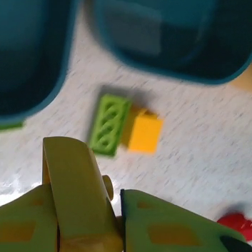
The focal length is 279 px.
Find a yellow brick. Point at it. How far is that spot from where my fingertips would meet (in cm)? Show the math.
Where the fingertips would meet: pixel (92, 203), depth ≈ 9.3 cm
Yellow brick: pixel (74, 187), depth ≈ 7.2 cm
Forward = object depth − fingertip depth = 7.2 − 9.3 = -2.1 cm
Right of the fingertips ≈ -0.5 cm
Down from the fingertips ≈ -1.2 cm
Straight-line distance = √(forward² + right² + down²) = √((-2.1)² + (-0.5)² + (-1.2)²) = 2.5 cm
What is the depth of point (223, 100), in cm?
33.6
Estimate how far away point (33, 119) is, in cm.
27.1
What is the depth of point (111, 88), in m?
0.288
